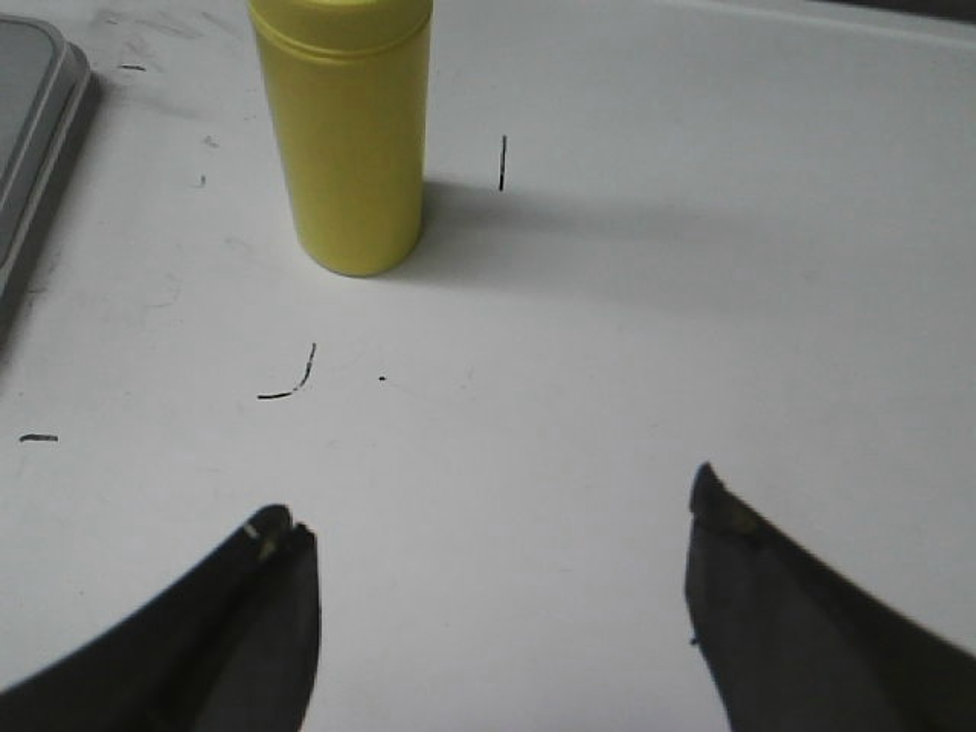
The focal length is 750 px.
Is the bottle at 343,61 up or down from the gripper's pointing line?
In the gripper frame, the vertical direction toward the bottle at 343,61 is up.
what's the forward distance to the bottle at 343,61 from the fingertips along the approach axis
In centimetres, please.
Along where the gripper points, the separation between its tips and the bottle at 343,61 is 17.2 centimetres.
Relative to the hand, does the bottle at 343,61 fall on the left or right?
The bottle at 343,61 lies to the gripper's left.
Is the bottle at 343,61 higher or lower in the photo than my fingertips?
In the photo, the bottle at 343,61 appears higher than the fingertips.
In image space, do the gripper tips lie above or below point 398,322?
The gripper tips appear below point 398,322 in the picture.
